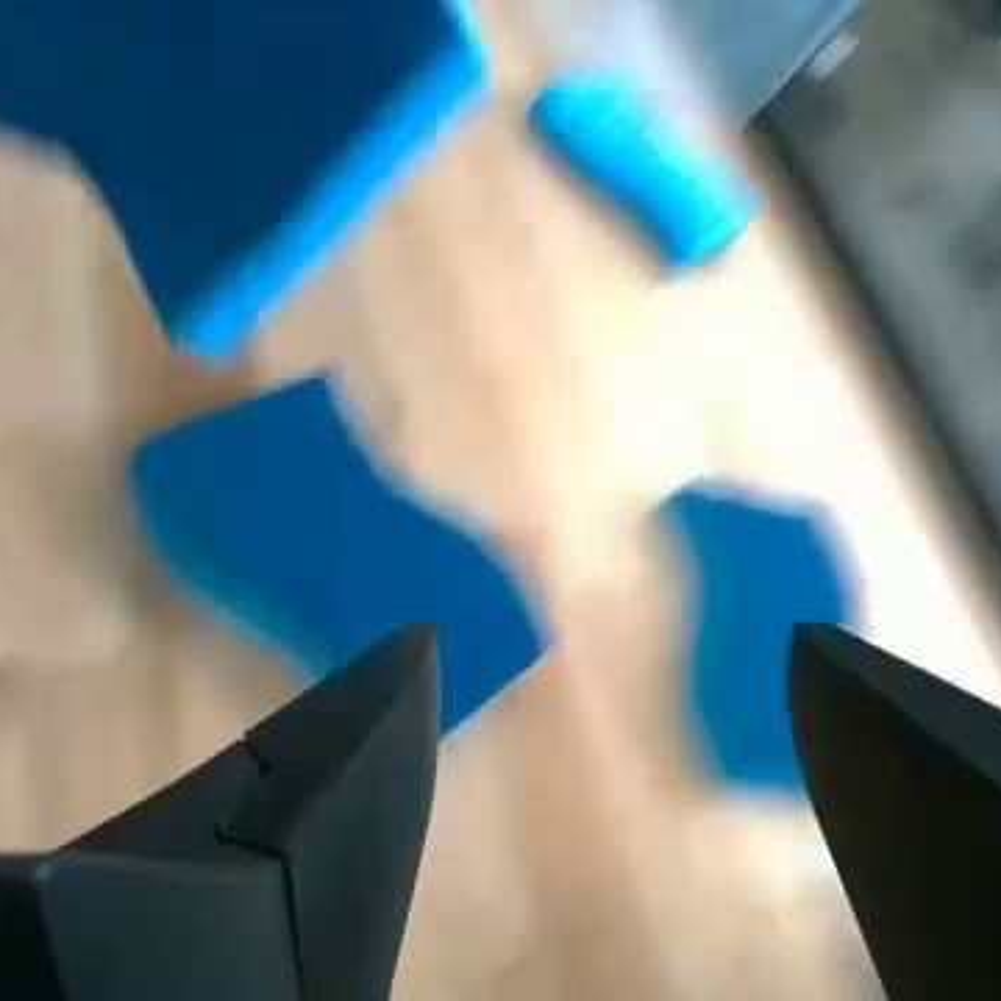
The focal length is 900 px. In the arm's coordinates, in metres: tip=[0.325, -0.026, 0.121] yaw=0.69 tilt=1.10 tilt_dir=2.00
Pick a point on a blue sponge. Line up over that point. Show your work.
Blue sponge: at (287, 532)
Spot straight below the gripper: (321, 909)
Error right in the picture ~ -0.028 m
Error up in the picture ~ 0.083 m
Picture right, in the arm's axes = (cos(yaw), sin(yaw)) = (cos(0.69), sin(0.69)) = (0.771, 0.637)
Picture up, in the arm's axes = (-sin(yaw), cos(yaw)) = (-0.637, 0.771)
Move = error right * picture right + error up * picture up = -0.028 * (0.771, 0.637) + 0.083 * (-0.637, 0.771) = (-0.074, 0.046) m
Target = tip + move = (0.325, -0.026) + (-0.074, 0.046) = (0.251, 0.020) m
Distance to move = sqrt((-0.074)**2 + 0.046**2) = 0.087 m
Lined up before the move (within 0.02 m)? 0.087 >= 0.02, so no
